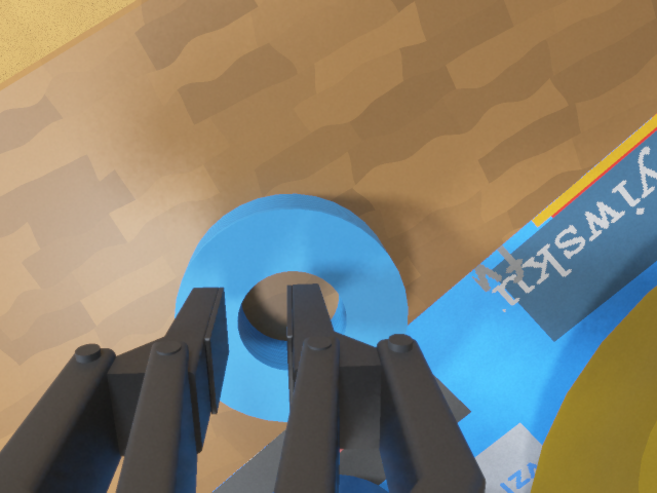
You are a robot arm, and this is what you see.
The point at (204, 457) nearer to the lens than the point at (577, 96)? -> no
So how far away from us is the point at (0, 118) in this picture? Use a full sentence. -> The photo places the point at (0, 118) at a depth of 6.2 inches.
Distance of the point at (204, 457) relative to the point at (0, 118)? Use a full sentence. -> distance from the point at (0, 118) to the point at (204, 457) is roughly 5.1 inches
